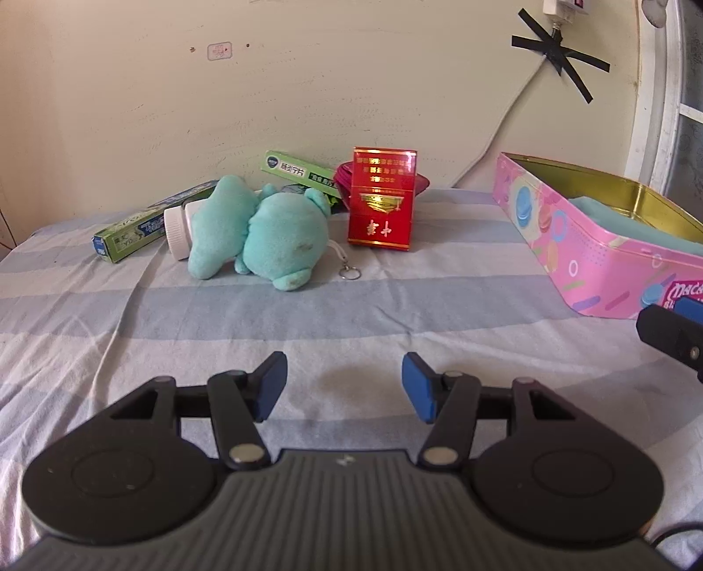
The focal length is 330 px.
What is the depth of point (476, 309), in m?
0.22
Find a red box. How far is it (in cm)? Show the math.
Pixel: (382, 195)
Edges: (350, 195), (413, 200)
Size in pixels = sqrt((413 - 350)^2 + (200 - 195)^2) = 63 px
True size ≈ 5.5 cm
Distance = focal length * true size / size in pixels = 330 * 5.5 / 63 = 28.8 cm
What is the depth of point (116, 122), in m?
0.36
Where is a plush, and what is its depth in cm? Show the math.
Pixel: (286, 238)
Edges: (249, 219), (324, 250)
Size in pixels = sqrt((324 - 249)^2 + (250 - 219)^2) = 81 px
True size ≈ 6.1 cm
Distance = focal length * true size / size in pixels = 330 * 6.1 / 81 = 24.9 cm
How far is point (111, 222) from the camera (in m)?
0.39
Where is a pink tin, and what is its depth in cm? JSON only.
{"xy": [606, 274], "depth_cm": 18.4}
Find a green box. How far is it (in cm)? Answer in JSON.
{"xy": [137, 230], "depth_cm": 30.7}
